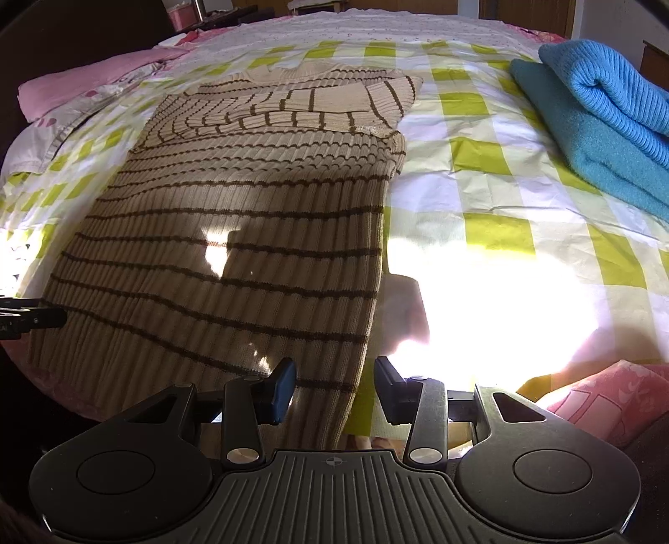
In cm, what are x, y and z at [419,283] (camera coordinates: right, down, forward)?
(5.4, -0.4, 19.5)

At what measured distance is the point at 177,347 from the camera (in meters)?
0.187

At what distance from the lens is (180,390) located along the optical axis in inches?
3.16

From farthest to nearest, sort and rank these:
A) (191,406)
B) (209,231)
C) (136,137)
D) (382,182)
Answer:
(136,137) → (209,231) → (382,182) → (191,406)

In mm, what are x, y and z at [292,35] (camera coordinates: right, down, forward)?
(-119, -707, 653)

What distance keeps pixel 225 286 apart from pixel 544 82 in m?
0.434

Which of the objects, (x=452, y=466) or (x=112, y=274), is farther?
(x=112, y=274)

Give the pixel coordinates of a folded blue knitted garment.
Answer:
(598, 113)

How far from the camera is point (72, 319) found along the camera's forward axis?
8.39 inches

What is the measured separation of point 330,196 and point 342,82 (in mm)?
257

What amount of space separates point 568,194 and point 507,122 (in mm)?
124

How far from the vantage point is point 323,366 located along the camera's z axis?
17.2 centimetres

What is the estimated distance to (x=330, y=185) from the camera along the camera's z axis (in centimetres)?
21.6

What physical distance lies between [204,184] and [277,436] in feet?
0.695

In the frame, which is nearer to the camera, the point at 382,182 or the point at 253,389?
the point at 253,389

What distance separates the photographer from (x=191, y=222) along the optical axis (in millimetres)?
234

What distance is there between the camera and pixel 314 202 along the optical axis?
0.710 ft

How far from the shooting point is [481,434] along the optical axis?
0.067 meters
